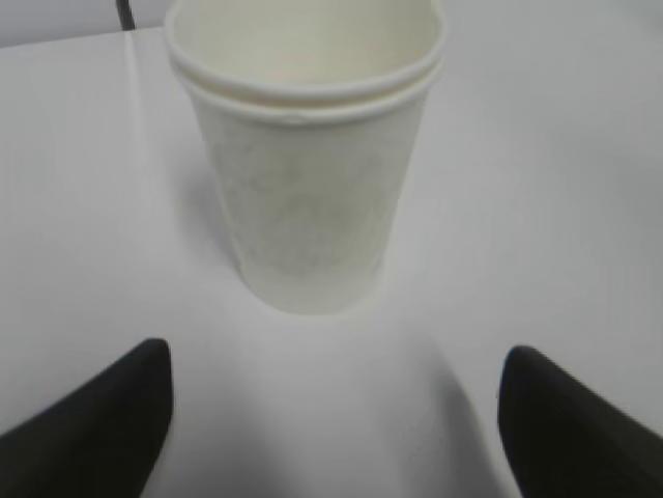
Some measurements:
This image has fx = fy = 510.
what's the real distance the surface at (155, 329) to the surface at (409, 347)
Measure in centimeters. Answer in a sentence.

The straight-line distance between the surface at (155, 329) and the surface at (409, 347) is 7.8 cm.

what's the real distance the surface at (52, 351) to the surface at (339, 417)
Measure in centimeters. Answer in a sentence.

The straight-line distance between the surface at (52, 351) and the surface at (339, 417) is 8.5 cm.

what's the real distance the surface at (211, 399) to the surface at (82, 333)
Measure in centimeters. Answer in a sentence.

The straight-line distance between the surface at (211, 399) and the surface at (82, 333) is 4.7 cm.

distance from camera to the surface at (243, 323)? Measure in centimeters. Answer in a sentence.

The surface at (243, 323) has a depth from the camera of 15.8 cm.

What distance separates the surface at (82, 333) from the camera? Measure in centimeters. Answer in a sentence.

The surface at (82, 333) appears at a camera distance of 15.4 cm.

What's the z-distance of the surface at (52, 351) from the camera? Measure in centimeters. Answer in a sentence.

The camera sees the surface at (52, 351) at a depth of 14.9 cm.

